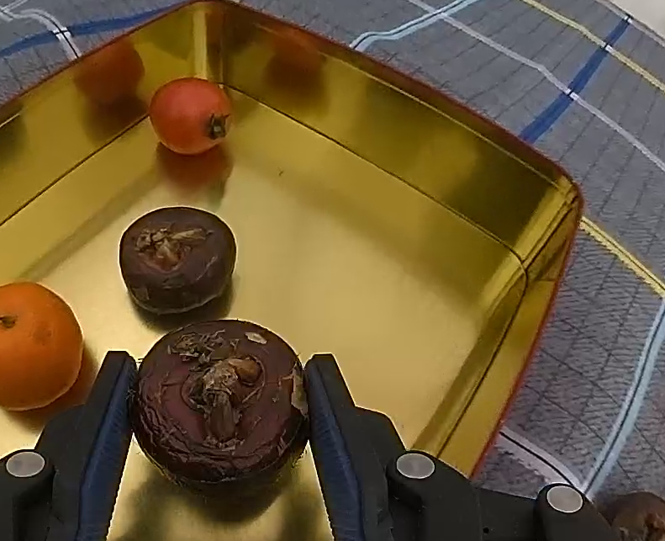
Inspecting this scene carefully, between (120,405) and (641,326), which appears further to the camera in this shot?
(641,326)

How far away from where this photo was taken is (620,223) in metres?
0.231

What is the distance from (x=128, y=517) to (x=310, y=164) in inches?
5.97

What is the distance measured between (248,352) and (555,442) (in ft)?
0.390

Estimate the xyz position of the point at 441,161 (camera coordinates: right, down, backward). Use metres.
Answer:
(0.044, -0.041, -0.196)

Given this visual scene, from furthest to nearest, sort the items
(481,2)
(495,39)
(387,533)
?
(481,2) > (495,39) > (387,533)

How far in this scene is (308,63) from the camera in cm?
19.8

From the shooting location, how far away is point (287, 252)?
0.189 meters

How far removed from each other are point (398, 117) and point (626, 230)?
0.440 ft

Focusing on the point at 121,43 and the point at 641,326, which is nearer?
the point at 121,43

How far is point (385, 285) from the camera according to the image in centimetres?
18.8

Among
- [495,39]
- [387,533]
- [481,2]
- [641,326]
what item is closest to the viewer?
[387,533]

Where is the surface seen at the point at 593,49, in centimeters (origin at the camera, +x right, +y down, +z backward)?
(21.2, -16.0, -33.9)

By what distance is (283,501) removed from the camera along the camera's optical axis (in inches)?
5.61

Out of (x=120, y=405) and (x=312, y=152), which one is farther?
(x=312, y=152)

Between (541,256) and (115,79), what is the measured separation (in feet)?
0.585

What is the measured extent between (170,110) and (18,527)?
0.541 ft

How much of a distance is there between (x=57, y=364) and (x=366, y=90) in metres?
0.147

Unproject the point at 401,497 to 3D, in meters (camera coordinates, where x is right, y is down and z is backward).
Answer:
(0.013, 0.036, -0.078)

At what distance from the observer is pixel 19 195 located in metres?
0.171

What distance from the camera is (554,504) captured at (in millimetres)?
74

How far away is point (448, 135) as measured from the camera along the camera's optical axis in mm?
186

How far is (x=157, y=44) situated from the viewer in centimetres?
18.9
